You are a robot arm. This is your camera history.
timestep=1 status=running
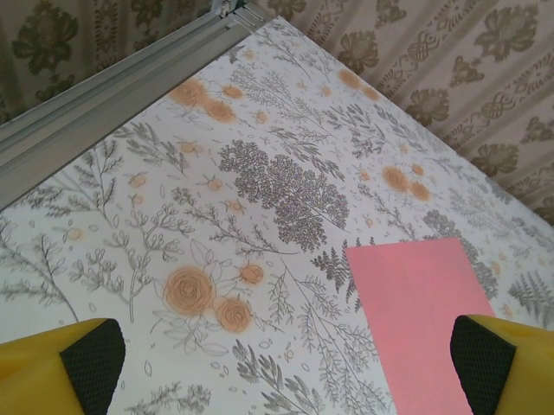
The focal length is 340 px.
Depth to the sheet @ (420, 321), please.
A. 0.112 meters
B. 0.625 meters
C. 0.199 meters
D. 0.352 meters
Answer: D
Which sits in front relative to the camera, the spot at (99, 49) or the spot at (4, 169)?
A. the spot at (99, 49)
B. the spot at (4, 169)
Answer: B
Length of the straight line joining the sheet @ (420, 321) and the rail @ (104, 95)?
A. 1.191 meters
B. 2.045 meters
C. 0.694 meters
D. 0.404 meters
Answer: D
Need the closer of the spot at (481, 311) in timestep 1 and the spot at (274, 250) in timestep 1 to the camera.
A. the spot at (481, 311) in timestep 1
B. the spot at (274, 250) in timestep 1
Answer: B
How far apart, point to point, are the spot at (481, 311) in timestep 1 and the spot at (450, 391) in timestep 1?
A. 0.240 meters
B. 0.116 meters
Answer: B
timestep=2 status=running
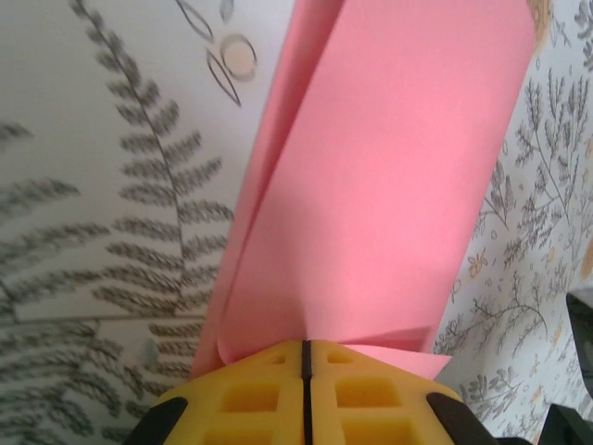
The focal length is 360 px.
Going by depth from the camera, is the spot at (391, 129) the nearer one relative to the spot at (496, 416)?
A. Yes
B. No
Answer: A
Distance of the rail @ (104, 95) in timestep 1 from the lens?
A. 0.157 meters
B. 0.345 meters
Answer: B
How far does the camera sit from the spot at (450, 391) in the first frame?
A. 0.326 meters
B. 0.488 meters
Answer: A
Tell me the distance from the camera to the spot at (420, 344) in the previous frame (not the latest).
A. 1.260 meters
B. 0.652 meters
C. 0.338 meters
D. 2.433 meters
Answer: C
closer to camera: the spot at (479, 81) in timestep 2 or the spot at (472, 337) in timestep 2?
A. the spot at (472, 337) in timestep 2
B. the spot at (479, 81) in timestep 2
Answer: B
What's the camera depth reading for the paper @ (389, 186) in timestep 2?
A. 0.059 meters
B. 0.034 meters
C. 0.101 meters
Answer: C
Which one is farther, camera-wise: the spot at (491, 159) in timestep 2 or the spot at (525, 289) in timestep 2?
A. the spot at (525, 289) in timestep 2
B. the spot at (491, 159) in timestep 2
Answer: A
